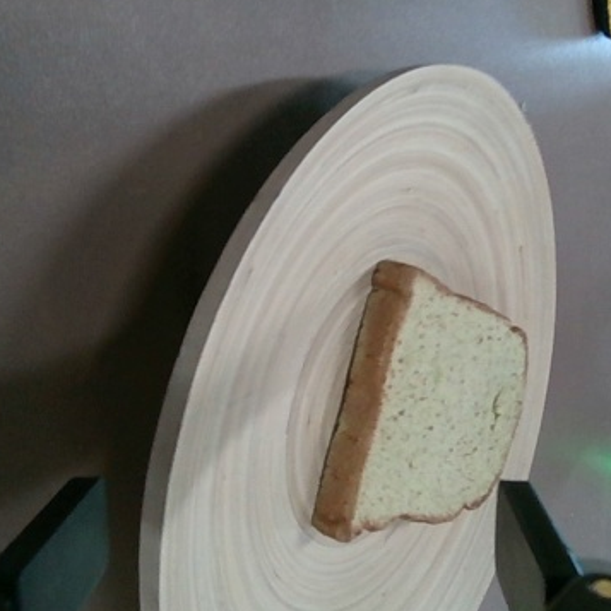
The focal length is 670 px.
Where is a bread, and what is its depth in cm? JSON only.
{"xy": [437, 372], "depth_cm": 30.6}
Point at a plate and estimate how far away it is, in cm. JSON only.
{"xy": [423, 175], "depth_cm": 28.7}
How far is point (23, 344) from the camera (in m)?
0.182
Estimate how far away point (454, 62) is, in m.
0.354
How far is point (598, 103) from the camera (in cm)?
56.2
